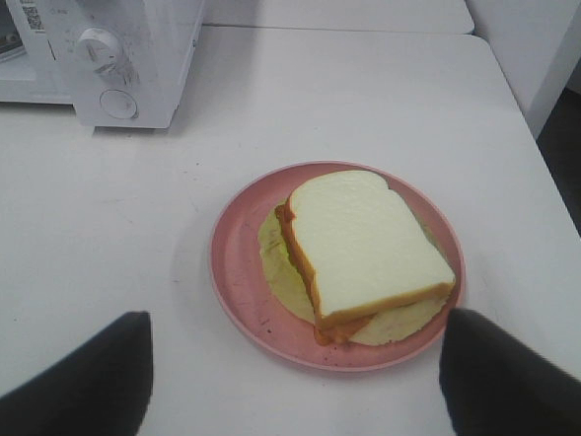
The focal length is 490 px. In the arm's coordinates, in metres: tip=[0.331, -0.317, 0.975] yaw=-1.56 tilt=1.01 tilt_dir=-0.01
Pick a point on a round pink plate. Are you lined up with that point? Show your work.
Round pink plate: pixel (253, 308)
Going straight down, the gripper lands: below the picture
Gap right in the picture ≈ -0.022 m
Gap up in the picture ≈ 0.132 m
Picture right, in the arm's axes = (cos(yaw), sin(yaw)) = (cos(-1.56), sin(-1.56)) = (0.011, -1.000)
Picture up, in the arm's axes = (-sin(yaw), cos(yaw)) = (1.000, 0.011)
Move = gap right × picture right + gap up × picture up = -0.022 × (0.011, -1.000) + 0.132 × (1.000, 0.011) = (0.132, 0.023) m
Target = tip + move = (0.331, -0.317) + (0.132, 0.023) = (0.463, -0.294) m
Distance to move = √(0.132² + 0.023²) = 0.134 m
Lined up (within 0.02 m)? 0.134 ≥ 0.02, so no
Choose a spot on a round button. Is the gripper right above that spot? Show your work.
Round button: pixel (118, 104)
Going straight down, the gripper lands: below the picture
Gap right in the picture ≈ -0.161 m
Gap up in the picture ≈ 0.341 m
Picture right, in the arm's axes = (cos(yaw), sin(yaw)) = (cos(-1.56), sin(-1.56)) = (0.011, -1.000)
Picture up, in the arm's axes = (-sin(yaw), cos(yaw)) = (1.000, 0.011)
Move = gap right × picture right + gap up × picture up = -0.161 × (0.011, -1.000) + 0.341 × (1.000, 0.011) = (0.339, 0.165) m
Target = tip + move = (0.331, -0.317) + (0.339, 0.165) = (0.670, -0.152) m
Distance to move = √(0.339² + 0.165²) = 0.377 m
Lined up (within 0.02 m)? 0.377 ≥ 0.02, so no
